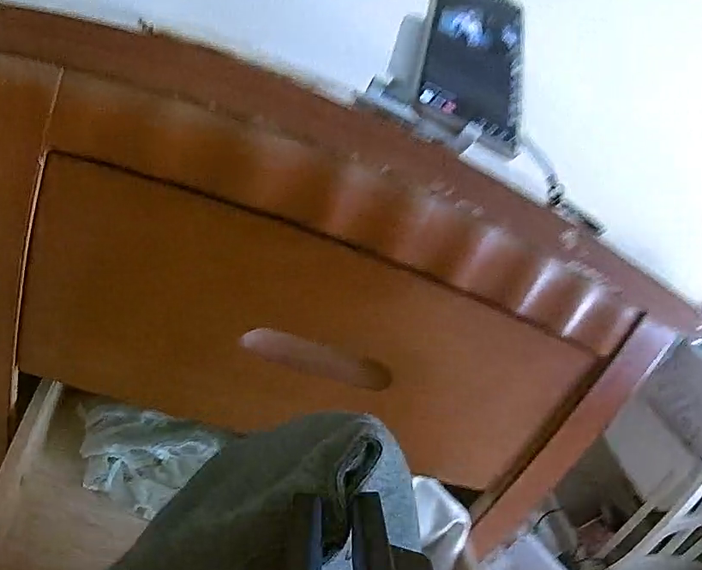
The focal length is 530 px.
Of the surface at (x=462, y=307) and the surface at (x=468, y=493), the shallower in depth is the surface at (x=462, y=307).
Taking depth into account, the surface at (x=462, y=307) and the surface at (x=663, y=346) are 17.5 centimeters apart.
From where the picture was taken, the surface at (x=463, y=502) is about 42.3 centimeters away.
